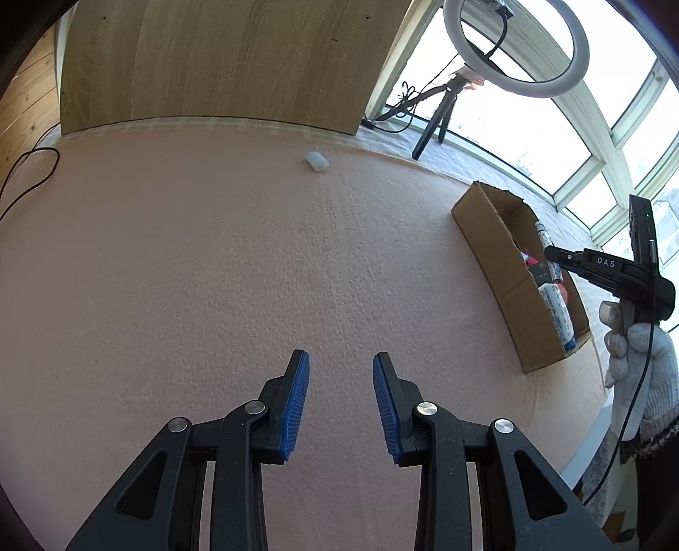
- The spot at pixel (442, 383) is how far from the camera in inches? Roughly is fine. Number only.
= 8
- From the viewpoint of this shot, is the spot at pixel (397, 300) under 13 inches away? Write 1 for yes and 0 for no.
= 1
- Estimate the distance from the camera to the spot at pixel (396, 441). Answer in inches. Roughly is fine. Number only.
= 3
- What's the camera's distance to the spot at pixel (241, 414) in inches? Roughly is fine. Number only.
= 3
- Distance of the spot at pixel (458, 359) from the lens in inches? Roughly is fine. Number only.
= 9
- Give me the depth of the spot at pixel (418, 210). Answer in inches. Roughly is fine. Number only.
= 13
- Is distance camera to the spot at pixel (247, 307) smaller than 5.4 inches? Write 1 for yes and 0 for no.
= 0
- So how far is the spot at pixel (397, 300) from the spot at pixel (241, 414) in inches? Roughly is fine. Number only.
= 7
